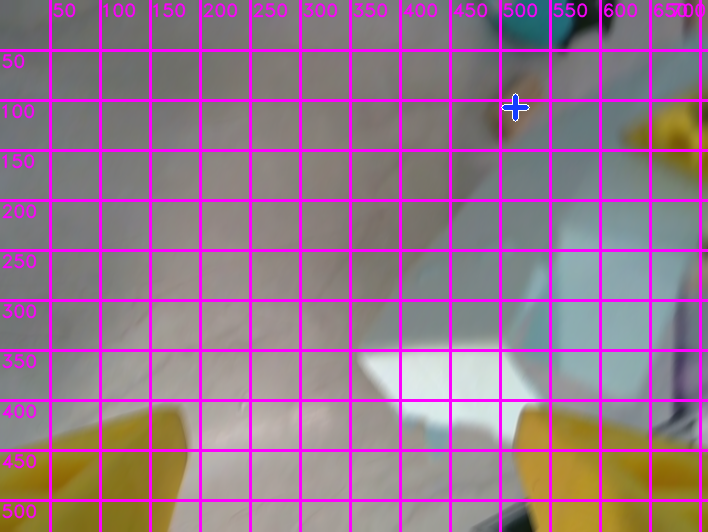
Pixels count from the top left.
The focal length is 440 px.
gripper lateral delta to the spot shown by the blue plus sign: right 141 mm
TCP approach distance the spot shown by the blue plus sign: 318 mm
